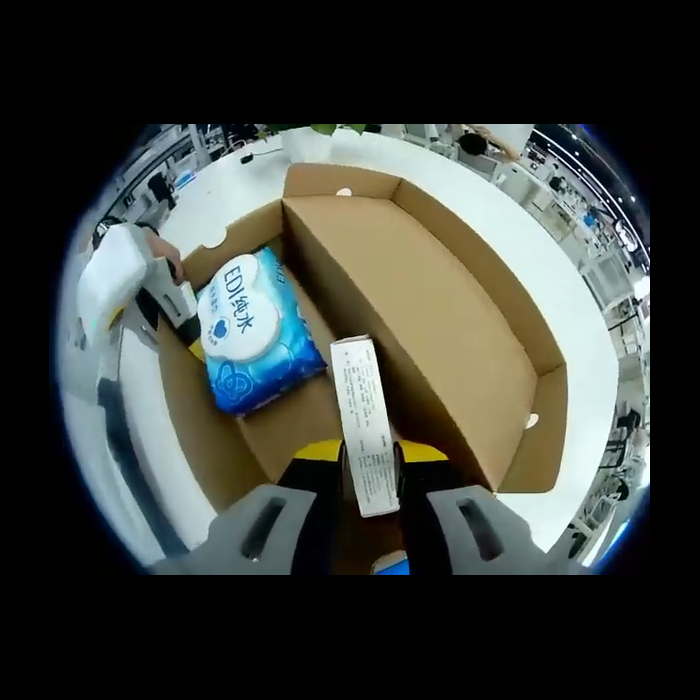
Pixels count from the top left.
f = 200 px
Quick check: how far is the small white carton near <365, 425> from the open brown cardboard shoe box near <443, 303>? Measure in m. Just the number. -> 0.099
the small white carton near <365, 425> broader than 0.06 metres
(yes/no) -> no
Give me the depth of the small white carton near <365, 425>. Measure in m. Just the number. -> 0.113
